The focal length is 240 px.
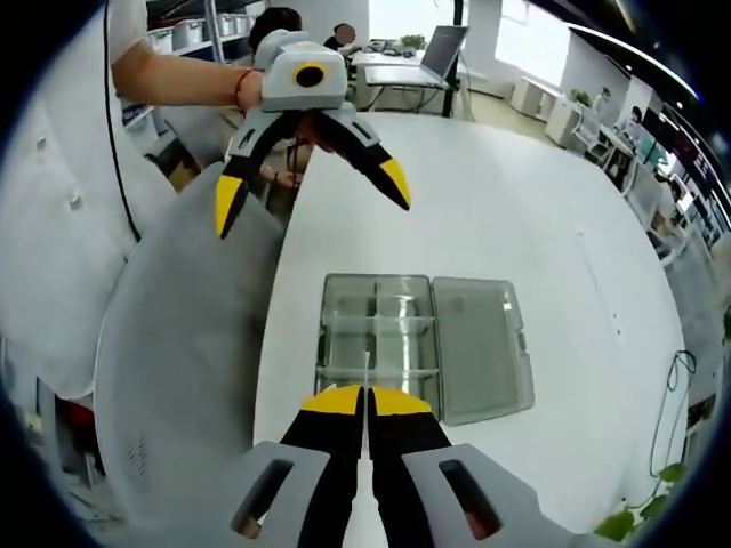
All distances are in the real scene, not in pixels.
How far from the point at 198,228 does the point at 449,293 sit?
308 millimetres

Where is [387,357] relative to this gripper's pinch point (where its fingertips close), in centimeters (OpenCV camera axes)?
(2.0, 2.7, 13.3)

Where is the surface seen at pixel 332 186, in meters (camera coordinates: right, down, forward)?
(-0.061, -0.168, 0.416)

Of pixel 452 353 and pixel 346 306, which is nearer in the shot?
pixel 452 353

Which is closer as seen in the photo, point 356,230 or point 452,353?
point 452,353

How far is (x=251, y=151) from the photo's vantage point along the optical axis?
16.0cm

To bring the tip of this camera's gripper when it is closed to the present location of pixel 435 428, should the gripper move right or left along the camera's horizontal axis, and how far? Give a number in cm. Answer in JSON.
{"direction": "right", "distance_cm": 2.0}

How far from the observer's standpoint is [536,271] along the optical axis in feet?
1.047

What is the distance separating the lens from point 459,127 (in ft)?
1.920

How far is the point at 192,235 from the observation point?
0.225 m

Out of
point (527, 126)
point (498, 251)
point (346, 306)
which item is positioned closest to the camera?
point (346, 306)

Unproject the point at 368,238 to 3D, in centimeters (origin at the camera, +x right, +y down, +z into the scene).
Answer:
(0.3, -6.0, 35.0)

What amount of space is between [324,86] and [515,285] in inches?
13.52

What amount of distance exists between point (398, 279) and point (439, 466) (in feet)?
0.728

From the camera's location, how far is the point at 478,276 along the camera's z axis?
0.314 meters

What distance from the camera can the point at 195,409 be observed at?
7.02 inches

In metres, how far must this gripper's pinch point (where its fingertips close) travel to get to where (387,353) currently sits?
0.139

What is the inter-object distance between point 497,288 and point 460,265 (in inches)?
2.67

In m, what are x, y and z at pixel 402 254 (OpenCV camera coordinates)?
(0.051, -0.035, 0.335)

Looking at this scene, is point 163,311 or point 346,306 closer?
point 163,311

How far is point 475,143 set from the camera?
20.97 inches

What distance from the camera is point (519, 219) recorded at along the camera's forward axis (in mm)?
379

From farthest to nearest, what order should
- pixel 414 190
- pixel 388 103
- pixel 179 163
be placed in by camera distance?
1. pixel 388 103
2. pixel 179 163
3. pixel 414 190

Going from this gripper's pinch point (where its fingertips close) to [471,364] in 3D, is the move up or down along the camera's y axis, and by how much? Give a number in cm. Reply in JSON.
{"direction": "down", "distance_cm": 3.0}

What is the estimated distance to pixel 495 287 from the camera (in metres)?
0.273

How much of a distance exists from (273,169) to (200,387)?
78.0 centimetres

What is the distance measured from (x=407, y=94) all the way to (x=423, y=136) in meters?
2.990
